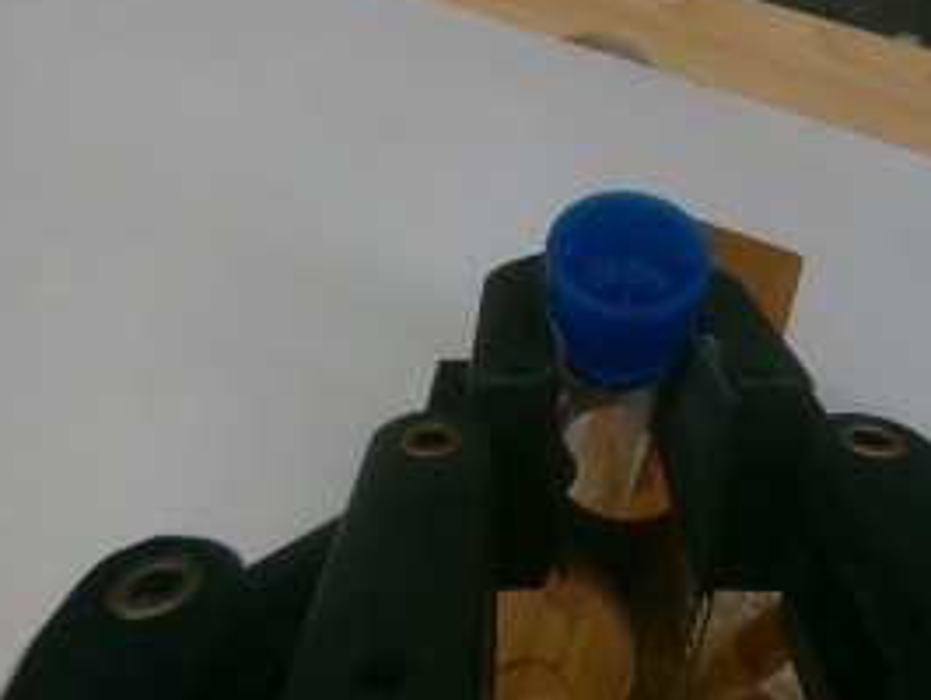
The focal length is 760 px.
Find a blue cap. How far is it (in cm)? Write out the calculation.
Pixel: (628, 243)
Edges: (628, 194), (628, 386)
Apparent span = 386 - 194 = 192 px
Real span: about 2.2 cm
Distance from the camera = focal length * real span / apparent span = 760 * 2.2 / 192 = 8.7 cm
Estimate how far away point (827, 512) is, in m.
0.064
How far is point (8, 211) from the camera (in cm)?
24.1
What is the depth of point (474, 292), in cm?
22.8
